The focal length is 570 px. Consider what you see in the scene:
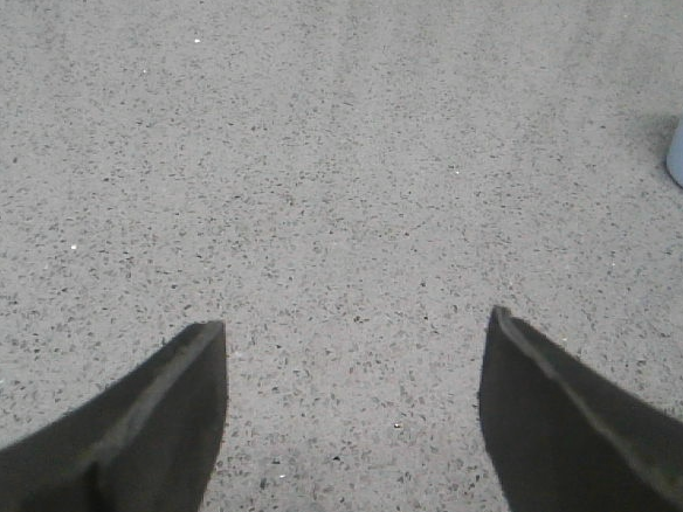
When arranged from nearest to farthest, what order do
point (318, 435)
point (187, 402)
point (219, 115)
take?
point (187, 402), point (318, 435), point (219, 115)

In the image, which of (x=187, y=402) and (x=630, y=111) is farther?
(x=630, y=111)

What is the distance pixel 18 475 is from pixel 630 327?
0.29 metres

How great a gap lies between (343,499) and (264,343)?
7.3 cm

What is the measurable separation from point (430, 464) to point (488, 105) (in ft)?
0.84

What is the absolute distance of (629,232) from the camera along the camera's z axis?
1.089 feet

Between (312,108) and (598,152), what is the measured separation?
19.1 cm

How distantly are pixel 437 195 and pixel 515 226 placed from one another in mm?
47

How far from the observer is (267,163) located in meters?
0.33

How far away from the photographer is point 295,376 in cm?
25.0

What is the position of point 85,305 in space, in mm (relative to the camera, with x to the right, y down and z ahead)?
(-112, 22, 259)

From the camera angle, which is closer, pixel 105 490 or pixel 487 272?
pixel 105 490

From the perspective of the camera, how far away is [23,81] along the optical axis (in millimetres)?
346

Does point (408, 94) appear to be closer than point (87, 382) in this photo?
No

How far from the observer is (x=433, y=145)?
0.36 meters

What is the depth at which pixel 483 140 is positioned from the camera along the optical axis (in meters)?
0.37

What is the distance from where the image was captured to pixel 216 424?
11.1 centimetres

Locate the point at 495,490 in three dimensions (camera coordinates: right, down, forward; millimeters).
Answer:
(60, 91, 231)

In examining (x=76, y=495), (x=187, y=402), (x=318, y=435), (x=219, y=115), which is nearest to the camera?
(x=76, y=495)

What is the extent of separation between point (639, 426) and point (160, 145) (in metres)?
0.30

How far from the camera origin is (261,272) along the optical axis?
28.1cm

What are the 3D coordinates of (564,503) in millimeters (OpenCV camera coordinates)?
(32, 36, 86)

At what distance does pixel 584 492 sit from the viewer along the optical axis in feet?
0.26
